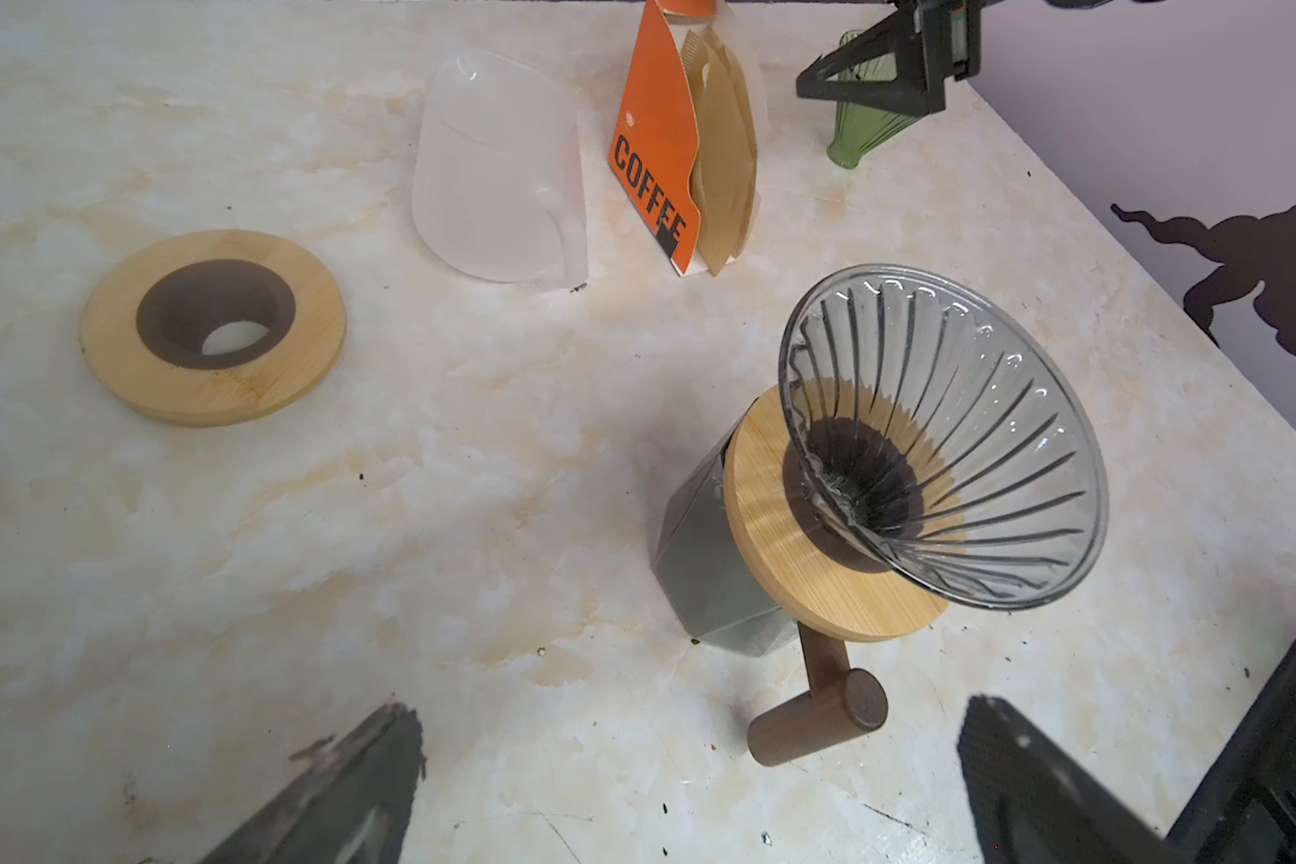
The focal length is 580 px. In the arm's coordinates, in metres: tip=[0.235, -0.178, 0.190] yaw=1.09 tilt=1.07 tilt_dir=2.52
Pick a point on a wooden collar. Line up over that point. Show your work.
Wooden collar: at (817, 564)
Where the gripper would land: (571, 791)
Error right in the picture ≈ 0.068 m
Error up in the picture ≈ 0.060 m
Picture right, in the arm's axes = (cos(yaw), sin(yaw)) = (cos(1.09), sin(1.09)) = (0.462, 0.887)
Picture up, in the arm's axes = (-sin(yaw), cos(yaw)) = (-0.887, 0.462)
Move = error right × picture right + error up × picture up = 0.068 × (0.462, 0.887) + 0.060 × (-0.887, 0.462) = (-0.022, 0.088) m
Target = tip + move = (0.235, -0.178) + (-0.022, 0.088) = (0.213, -0.090) m
Distance to move = √((-0.022)² + 0.088²) = 0.091 m
Lined up to begin with (within 0.02 m)? 0.091 ≥ 0.02, so no
